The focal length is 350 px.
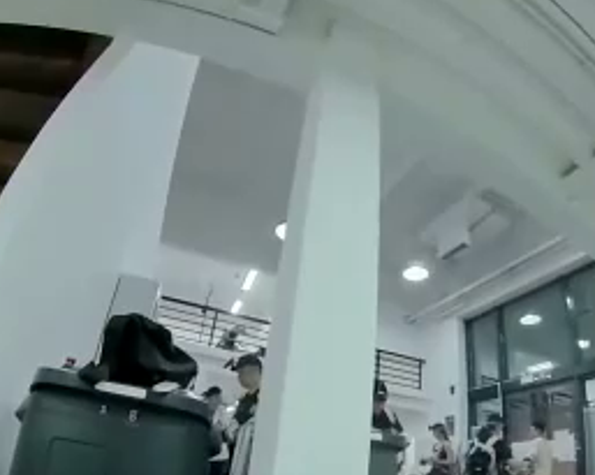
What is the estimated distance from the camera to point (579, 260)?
491.1cm

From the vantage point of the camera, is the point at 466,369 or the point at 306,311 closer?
the point at 306,311

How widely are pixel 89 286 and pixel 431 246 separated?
17.715 feet

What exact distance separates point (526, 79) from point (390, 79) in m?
0.719

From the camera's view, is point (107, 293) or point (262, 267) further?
point (262, 267)

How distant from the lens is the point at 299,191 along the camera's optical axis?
1076mm

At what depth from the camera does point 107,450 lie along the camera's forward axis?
698mm

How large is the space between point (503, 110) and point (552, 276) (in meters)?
5.105

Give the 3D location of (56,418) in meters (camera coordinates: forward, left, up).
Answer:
(0.700, 0.621, -0.412)

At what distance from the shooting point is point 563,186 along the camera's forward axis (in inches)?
73.42

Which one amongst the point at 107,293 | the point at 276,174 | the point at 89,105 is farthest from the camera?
the point at 276,174

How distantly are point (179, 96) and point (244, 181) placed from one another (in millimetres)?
2962

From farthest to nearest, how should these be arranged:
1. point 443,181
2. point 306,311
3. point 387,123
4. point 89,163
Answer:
1. point 443,181
2. point 387,123
3. point 89,163
4. point 306,311

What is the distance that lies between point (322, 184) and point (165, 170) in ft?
7.885

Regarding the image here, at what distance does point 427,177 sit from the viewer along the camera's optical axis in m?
4.819

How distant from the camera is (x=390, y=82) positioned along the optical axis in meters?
1.523

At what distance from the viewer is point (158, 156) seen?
2580 millimetres

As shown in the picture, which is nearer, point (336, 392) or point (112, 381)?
point (336, 392)

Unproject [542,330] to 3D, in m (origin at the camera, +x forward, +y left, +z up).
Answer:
(5.356, -4.474, -1.438)

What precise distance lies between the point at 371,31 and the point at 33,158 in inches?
56.41

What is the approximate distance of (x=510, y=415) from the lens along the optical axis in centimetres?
504.7

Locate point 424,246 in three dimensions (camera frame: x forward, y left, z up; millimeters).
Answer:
(5860, -2174, -96)

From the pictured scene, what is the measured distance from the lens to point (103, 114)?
4.297 feet
